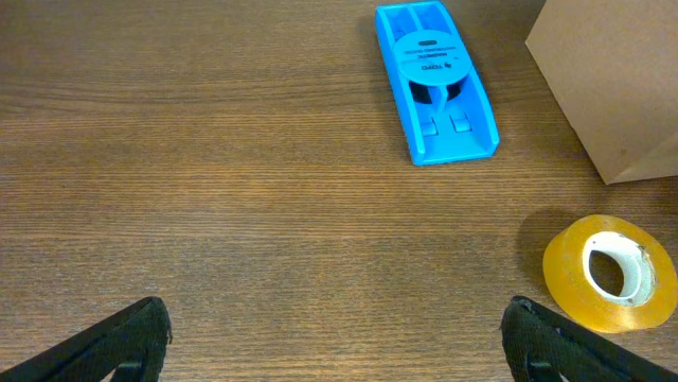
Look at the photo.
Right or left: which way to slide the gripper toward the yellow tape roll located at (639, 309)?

Right, as far as I can tell.

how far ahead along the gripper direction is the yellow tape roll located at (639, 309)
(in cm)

Approximately 4.8 cm.

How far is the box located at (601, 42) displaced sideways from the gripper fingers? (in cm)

Close to 15.1 cm right.

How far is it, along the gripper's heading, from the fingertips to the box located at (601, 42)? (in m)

Around 0.144 m to go.

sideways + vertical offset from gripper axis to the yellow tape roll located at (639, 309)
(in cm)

It's 14.1 cm right and 4.7 cm down.

